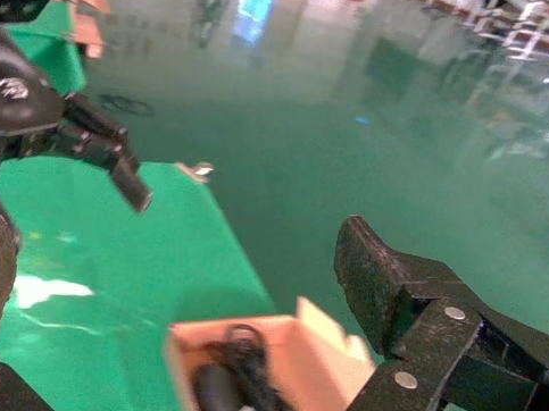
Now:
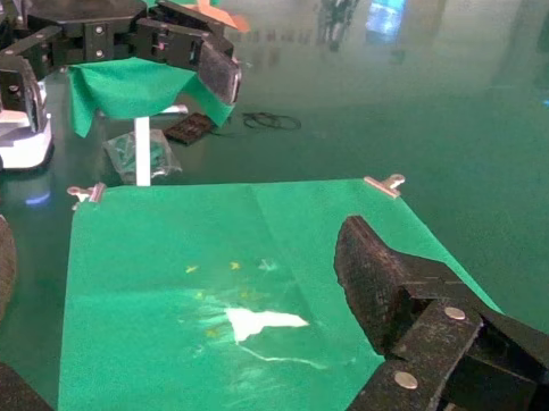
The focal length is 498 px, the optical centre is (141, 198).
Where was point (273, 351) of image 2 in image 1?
[54, 318]
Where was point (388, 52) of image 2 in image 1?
[248, 57]
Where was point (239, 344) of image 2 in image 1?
[20, 311]
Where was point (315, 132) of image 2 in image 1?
[167, 121]
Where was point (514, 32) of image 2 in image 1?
[347, 55]
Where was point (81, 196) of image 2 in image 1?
out of view
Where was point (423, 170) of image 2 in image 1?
[255, 166]
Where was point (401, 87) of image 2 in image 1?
[249, 90]
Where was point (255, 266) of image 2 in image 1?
[53, 237]
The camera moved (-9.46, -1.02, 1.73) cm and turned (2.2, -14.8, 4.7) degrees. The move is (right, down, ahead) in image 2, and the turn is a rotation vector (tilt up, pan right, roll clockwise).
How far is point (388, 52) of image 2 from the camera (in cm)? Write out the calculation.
In image 1: (248, 57)
Lens distortion: small
With the camera's turn undone = (248, 57) rotated by (-2.2, 14.8, -4.7) degrees = (379, 51)
Parallax in x = 379 − 388 = -9 px, too small to triangulate
Depth ≈ 316.4 cm
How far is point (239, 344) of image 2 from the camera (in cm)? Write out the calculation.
In image 1: (20, 311)
Lens distortion: small
With the camera's turn undone = (20, 311) rotated by (-2.2, 14.8, -4.7) degrees = (161, 332)
Parallax in x = 161 − 239 = -78 px
Pixels from centre = 161 − 141 = 20 px
Depth = (focal length × move right − pixels from centre × move ahead) ÷ parallax = (498 × (-9.46) − 20 × 1.73) ÷ (-78) = (-4711.08 − 34.6) ÷ (-78) = -4745.68 ÷ (-78) = 60.8 cm
